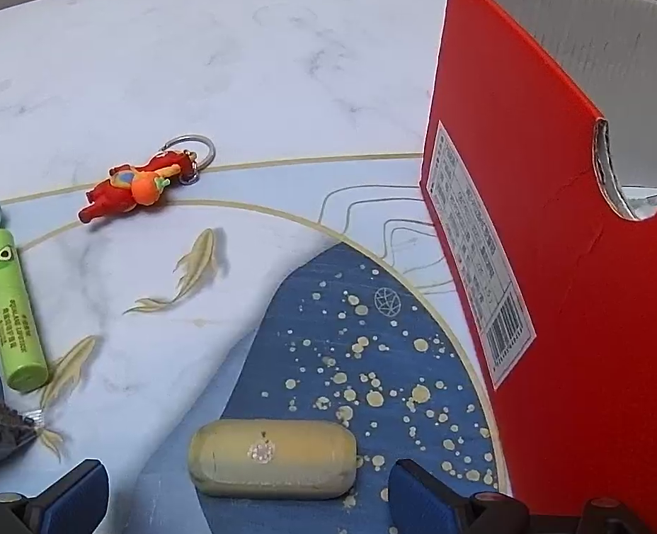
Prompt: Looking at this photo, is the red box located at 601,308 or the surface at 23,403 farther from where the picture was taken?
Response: surface at 23,403

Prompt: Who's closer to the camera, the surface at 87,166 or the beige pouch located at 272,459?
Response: beige pouch located at 272,459

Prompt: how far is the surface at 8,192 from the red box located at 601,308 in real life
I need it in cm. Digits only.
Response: 27.0

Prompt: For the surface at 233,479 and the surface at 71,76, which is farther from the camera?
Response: surface at 71,76

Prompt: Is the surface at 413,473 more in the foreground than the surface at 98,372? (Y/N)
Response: Y

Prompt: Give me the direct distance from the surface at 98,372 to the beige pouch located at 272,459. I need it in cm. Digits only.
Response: 7.8

